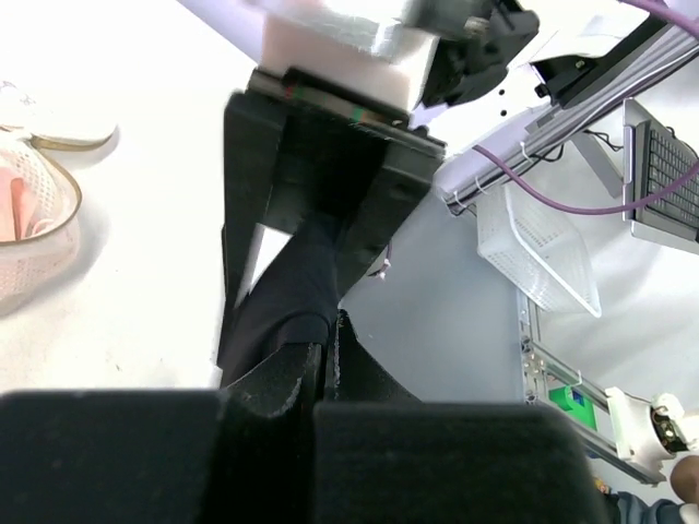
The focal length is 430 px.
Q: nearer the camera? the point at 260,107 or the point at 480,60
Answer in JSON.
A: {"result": "point at 260,107"}
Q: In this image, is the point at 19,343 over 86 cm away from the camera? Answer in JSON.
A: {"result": false}
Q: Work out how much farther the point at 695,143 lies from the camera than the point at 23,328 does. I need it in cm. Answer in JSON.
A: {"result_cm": 41.3}
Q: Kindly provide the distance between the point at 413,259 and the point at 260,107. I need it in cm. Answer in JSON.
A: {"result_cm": 62.6}
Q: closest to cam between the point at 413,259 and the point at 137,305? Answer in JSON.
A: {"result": "point at 137,305"}
